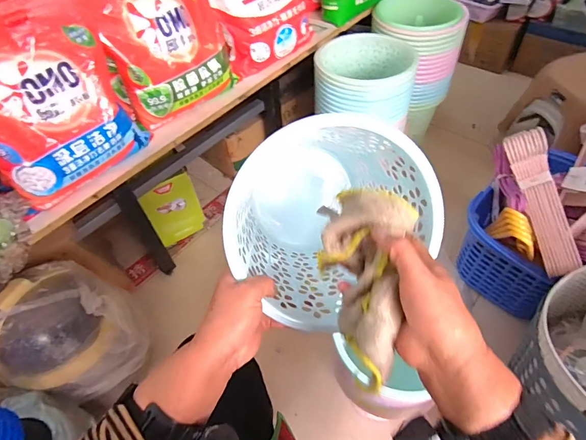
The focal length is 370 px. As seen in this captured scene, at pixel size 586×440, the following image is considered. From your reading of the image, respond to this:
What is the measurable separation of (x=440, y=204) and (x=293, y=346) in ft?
2.094

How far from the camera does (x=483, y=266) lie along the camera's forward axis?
94.6 centimetres

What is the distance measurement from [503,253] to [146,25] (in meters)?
0.898

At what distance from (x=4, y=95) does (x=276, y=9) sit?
58.8 centimetres

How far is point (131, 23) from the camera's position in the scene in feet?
2.277

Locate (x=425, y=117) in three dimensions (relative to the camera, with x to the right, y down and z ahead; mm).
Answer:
(433, -335, 1226)

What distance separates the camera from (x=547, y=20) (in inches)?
58.37

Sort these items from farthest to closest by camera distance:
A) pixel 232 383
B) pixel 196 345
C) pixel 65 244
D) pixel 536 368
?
pixel 65 244, pixel 536 368, pixel 232 383, pixel 196 345

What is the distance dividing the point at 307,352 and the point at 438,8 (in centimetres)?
107.5

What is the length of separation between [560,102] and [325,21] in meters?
0.717

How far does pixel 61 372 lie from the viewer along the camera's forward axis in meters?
0.697

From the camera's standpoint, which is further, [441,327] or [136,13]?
[136,13]

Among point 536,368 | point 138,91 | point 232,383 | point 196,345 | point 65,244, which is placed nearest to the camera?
point 196,345

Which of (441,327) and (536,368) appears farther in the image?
(536,368)

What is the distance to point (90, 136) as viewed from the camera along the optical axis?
0.665m

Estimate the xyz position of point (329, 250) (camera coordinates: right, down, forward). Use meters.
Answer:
(0.034, 0.029, 0.354)

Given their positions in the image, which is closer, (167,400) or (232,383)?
(167,400)

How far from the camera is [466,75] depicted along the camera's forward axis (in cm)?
145.6

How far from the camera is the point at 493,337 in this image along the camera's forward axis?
3.240 ft

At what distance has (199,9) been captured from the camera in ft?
2.608

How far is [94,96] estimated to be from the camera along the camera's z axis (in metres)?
0.658

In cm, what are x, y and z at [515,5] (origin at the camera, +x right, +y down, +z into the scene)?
(89.1, -85.8, 150.0)

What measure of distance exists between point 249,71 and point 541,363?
883mm
